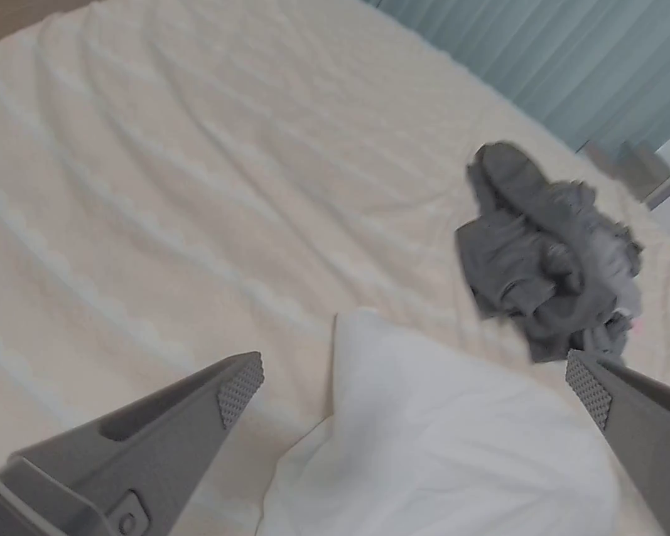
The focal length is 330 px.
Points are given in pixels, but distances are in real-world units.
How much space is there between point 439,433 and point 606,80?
5.703ft

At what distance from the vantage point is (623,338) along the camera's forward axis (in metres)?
0.41

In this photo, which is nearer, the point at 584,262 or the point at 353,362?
the point at 353,362

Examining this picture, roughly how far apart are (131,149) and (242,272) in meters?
0.18

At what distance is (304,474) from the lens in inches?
8.55

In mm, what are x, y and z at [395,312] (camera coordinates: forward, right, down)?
(328, 59, 45)

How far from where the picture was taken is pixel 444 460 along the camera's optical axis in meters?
0.26

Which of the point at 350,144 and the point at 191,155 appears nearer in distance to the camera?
the point at 191,155

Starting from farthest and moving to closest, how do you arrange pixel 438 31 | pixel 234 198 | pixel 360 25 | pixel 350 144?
1. pixel 438 31
2. pixel 360 25
3. pixel 350 144
4. pixel 234 198

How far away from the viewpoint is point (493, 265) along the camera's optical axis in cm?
38.0

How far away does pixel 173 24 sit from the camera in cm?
42.3

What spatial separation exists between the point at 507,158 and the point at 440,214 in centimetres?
23.5

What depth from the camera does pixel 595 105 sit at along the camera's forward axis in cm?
114.3

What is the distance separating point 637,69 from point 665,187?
63.7 cm

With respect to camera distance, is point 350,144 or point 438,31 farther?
point 438,31

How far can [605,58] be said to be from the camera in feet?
3.10

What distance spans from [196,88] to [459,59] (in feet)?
4.33

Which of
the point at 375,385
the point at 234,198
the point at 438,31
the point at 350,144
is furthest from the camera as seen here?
the point at 438,31

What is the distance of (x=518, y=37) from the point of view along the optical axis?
1.03m

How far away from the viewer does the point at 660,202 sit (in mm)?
1084

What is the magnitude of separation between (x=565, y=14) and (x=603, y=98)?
1.644 feet

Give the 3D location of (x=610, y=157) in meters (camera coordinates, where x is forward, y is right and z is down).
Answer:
(1.351, 1.556, -0.579)

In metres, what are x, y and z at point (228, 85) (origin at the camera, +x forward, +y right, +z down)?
(0.403, -0.157, -0.241)
